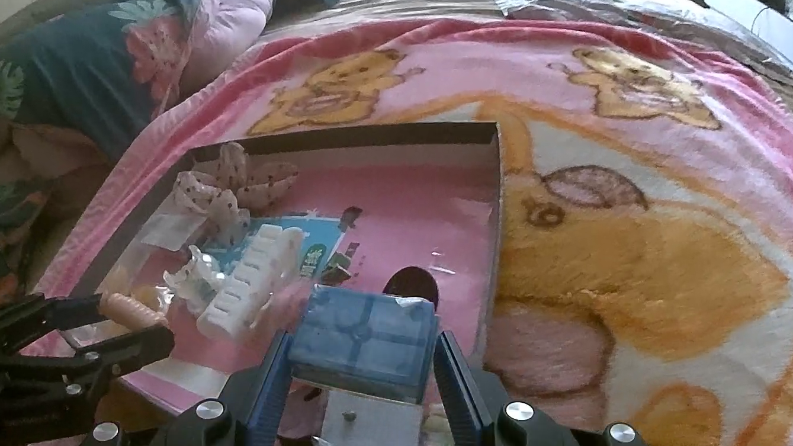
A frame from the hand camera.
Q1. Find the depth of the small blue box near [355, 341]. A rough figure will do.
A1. ~11 cm

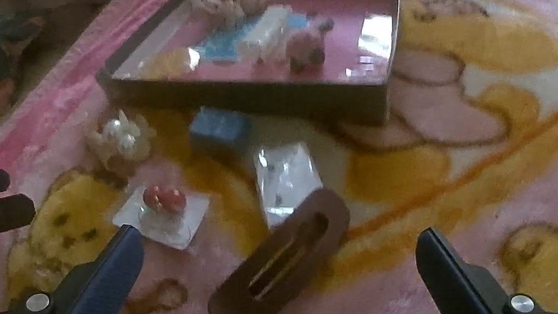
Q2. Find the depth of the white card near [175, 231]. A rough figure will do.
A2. ~21 cm

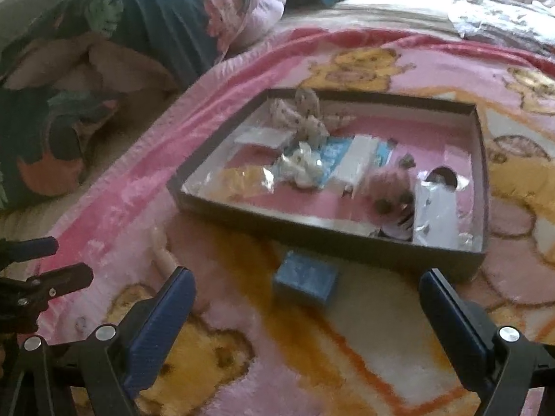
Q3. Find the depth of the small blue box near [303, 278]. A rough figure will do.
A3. ~20 cm

